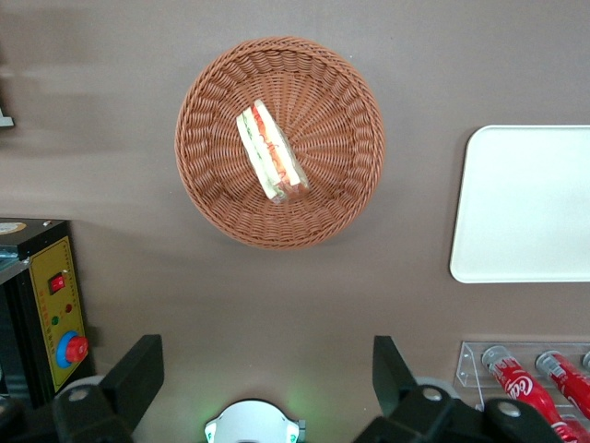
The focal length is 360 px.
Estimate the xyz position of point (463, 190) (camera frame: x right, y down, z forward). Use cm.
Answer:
(26.9, -5.8, 57.8)

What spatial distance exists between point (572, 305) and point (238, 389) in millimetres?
648

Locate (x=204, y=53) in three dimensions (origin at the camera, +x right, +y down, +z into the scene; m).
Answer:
(-0.135, -0.248, 0.513)

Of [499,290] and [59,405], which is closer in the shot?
[59,405]

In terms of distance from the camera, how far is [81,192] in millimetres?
574

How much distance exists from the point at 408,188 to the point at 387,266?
14.0 centimetres

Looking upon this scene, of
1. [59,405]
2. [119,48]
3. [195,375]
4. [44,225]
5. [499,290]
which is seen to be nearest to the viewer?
[59,405]

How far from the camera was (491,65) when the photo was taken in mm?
523

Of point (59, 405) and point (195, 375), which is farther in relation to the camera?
point (195, 375)

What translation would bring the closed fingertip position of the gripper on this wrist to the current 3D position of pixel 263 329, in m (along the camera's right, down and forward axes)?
(-0.051, 0.137, 0.496)

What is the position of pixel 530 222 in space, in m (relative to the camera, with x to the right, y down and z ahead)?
(0.393, -0.006, 0.600)

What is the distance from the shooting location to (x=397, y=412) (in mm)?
97

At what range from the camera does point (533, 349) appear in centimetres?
68.2

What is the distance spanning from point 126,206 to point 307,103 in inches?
13.13

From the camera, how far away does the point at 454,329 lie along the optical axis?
26.24 inches

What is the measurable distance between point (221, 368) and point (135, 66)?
1.771ft

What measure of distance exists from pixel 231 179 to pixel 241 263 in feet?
0.488

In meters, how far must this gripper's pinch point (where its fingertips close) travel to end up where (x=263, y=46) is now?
0.412

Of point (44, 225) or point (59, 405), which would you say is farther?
point (44, 225)

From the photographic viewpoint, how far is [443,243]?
0.611m

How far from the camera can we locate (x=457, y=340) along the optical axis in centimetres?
67.4

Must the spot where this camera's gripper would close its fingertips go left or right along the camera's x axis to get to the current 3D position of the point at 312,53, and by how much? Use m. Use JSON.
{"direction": "right", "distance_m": 0.032}

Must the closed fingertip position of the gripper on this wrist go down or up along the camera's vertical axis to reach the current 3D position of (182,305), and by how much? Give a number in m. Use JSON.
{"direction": "down", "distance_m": 0.090}

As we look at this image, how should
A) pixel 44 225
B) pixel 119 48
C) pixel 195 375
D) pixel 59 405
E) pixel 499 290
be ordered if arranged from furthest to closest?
pixel 195 375, pixel 499 290, pixel 44 225, pixel 119 48, pixel 59 405

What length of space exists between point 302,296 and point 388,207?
21.6 centimetres

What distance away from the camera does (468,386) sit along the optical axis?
2.316ft

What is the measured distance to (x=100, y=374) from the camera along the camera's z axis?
2.249 ft
